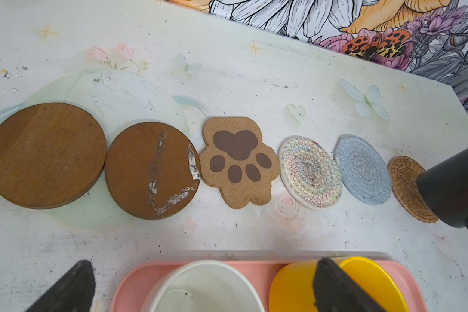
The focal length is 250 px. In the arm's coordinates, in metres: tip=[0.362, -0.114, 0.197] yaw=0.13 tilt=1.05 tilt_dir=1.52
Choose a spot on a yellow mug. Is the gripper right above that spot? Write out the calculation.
Yellow mug: at (293, 310)
Where the gripper would land: (164, 286)
Gap right in the image ≈ 0.126 m
Gap up in the image ≈ -0.015 m
Image right, in the arm's axes = (cos(yaw), sin(yaw)) = (cos(0.13), sin(0.13)) = (0.992, 0.130)
Image up, in the arm's axes = (-sin(yaw), cos(yaw)) = (-0.130, 0.992)
Move = gap right * image right + gap up * image up = 0.126 * (0.992, 0.130) + (-0.015) * (-0.130, 0.992) = (0.127, 0.002) m
New position = tip + move = (0.362, -0.114) + (0.127, 0.002) = (0.489, -0.112) m
Length of the move = sqrt(0.127^2 + 0.002^2) = 0.127 m
Lined up (within 0.02 m)? 0.127 >= 0.02, so no
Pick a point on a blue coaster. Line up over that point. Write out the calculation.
Blue coaster: at (363, 168)
Where the gripper would land: (164, 286)
Gap right in the image ≈ 0.326 m
Gap up in the image ≈ 0.158 m
Image right, in the arm's axes = (cos(yaw), sin(yaw)) = (cos(0.13), sin(0.13)) = (0.992, 0.130)
Image up, in the arm's axes = (-sin(yaw), cos(yaw)) = (-0.130, 0.992)
Move = gap right * image right + gap up * image up = 0.326 * (0.992, 0.130) + 0.158 * (-0.130, 0.992) = (0.303, 0.199) m
New position = tip + move = (0.362, -0.114) + (0.303, 0.199) = (0.665, 0.085) m
Length of the move = sqrt(0.303^2 + 0.199^2) = 0.363 m
Already lined up (within 0.02 m)? 0.363 >= 0.02, so no
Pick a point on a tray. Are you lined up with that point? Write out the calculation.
Tray: at (134, 288)
Where the gripper would land: (164, 286)
Gap right in the image ≈ -0.010 m
Gap up in the image ≈ 0.002 m
Image right, in the arm's axes = (cos(yaw), sin(yaw)) = (cos(0.13), sin(0.13)) = (0.992, 0.130)
Image up, in the arm's axes = (-sin(yaw), cos(yaw)) = (-0.130, 0.992)
Move = gap right * image right + gap up * image up = -0.010 * (0.992, 0.130) + 0.002 * (-0.130, 0.992) = (-0.010, 0.001) m
New position = tip + move = (0.362, -0.114) + (-0.010, 0.001) = (0.352, -0.113) m
Length of the move = sqrt((-0.010)^2 + 0.001^2) = 0.010 m
Lined up (within 0.02 m)? 0.010 < 0.02, so yes
